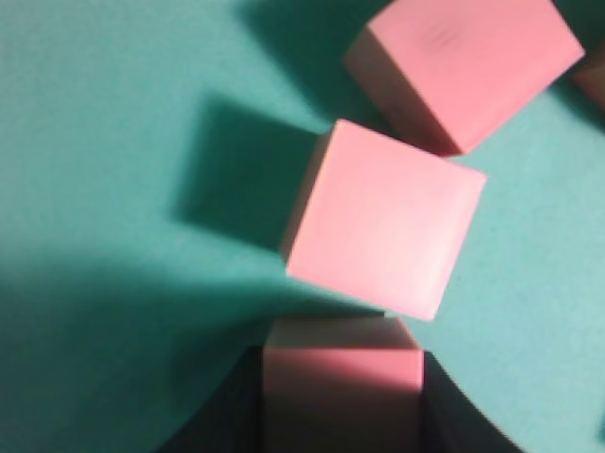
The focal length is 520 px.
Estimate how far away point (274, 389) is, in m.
0.096
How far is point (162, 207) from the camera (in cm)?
11.6
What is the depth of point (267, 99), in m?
0.118
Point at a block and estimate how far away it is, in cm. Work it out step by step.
Pixel: (382, 216)
Endpoints: (351, 296), (407, 146)
Apparent size = √((407 − 351)² + (296 − 146)²) = 160 px
Physical size ≈ 2.9 cm
Distance = focal length × physical size / apparent size = 520 × 2.9 / 160 = 9.4 cm
